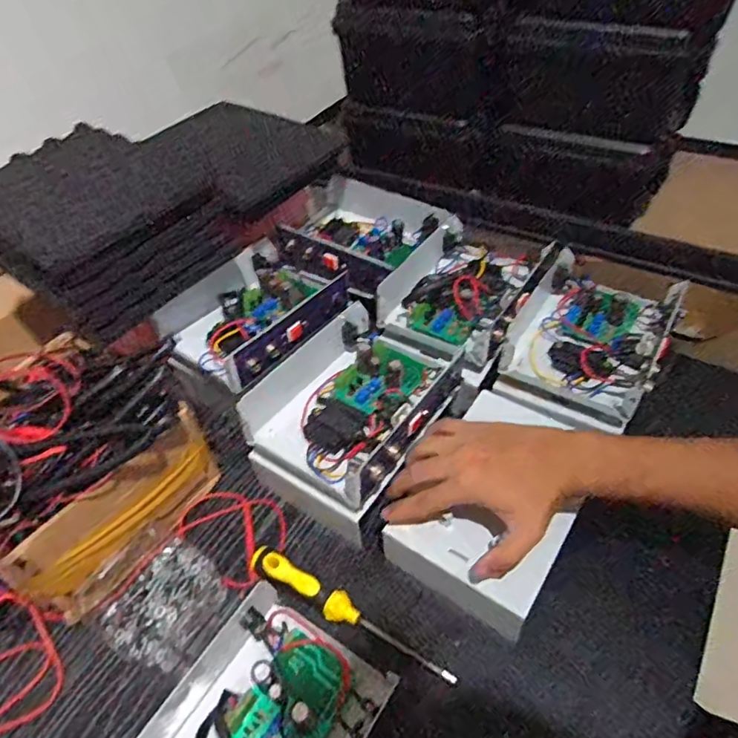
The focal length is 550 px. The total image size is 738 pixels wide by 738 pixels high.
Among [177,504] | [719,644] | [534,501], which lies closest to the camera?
[534,501]

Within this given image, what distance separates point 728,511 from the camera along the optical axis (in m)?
0.451

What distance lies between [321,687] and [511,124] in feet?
2.324

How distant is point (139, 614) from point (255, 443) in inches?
7.60

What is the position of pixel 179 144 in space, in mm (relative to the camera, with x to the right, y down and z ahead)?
(-229, -271, 664)

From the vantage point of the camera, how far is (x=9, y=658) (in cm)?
51.5

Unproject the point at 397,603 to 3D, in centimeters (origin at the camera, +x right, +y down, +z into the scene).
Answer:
(2.7, 21.9, 51.3)

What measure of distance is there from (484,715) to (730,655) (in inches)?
29.23

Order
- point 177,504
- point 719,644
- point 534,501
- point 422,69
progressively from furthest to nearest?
point 719,644 > point 422,69 > point 177,504 > point 534,501

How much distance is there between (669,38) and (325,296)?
46.1 centimetres

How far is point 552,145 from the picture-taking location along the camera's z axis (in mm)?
738

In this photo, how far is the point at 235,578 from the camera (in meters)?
0.548

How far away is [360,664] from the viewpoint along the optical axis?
472 mm

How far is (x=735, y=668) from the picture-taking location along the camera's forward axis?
946mm

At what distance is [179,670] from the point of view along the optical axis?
1.632ft

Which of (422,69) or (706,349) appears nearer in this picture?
(422,69)

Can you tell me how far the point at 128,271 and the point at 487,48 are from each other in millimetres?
526

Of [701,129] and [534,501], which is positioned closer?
[534,501]

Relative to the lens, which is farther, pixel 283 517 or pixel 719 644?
pixel 719 644

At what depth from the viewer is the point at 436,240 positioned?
0.734 meters

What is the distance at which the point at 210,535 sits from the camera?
58.2 centimetres

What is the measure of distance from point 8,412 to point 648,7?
28.79 inches

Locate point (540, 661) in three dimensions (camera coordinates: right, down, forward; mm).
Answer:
(148, 253, 475)
